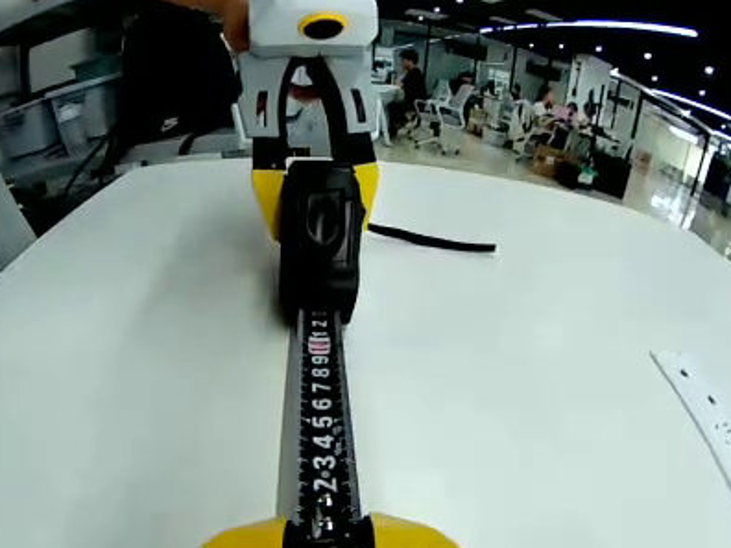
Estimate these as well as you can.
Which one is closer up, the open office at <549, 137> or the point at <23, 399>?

point at <23, 399>

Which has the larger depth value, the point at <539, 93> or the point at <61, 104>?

point at <539, 93>

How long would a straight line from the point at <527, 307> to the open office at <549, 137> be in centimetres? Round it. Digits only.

511

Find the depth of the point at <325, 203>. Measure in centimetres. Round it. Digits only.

21

